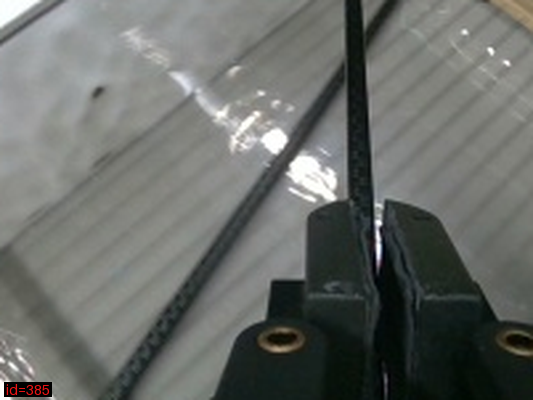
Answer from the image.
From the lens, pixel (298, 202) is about 8.2 in away.
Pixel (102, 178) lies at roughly 8.7 in from the camera.
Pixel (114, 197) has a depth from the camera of 8.6 in.
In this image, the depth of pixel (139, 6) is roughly 7.2 in.
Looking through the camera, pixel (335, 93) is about 8.8 in away.
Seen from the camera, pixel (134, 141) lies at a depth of 8.9 in.
